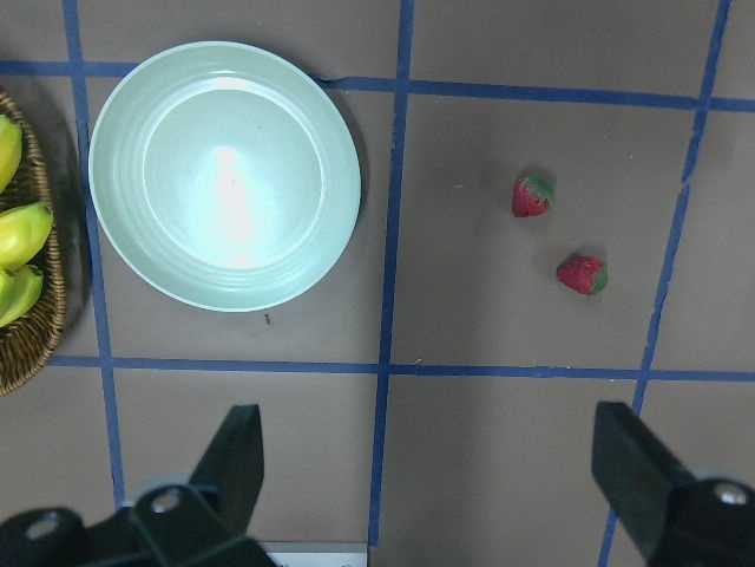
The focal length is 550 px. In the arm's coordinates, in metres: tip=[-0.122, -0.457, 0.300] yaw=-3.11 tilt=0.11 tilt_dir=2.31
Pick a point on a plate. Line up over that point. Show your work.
Plate: at (224, 164)
Spot straight below the gripper: (382, 224)
Offset right in the picture ≈ -0.119 m
Offset up in the picture ≈ 0.051 m
Picture right, in the arm's axes = (cos(yaw), sin(yaw)) = (cos(-3.11), sin(-3.11)) = (-1.000, -0.032)
Picture up, in the arm's axes = (-sin(yaw), cos(yaw)) = (0.032, -1.000)
Move = offset right × picture right + offset up × picture up = -0.119 × (-1.000, -0.032) + 0.051 × (0.032, -1.000) = (0.121, -0.047) m
Goal = tip + move = (-0.122, -0.457) + (0.121, -0.047) = (-0.001, -0.504) m
Length of the move = √(0.121² + (-0.047)²) = 0.130 m
Already lined up (within 0.02 m)? 0.130 ≥ 0.02, so no
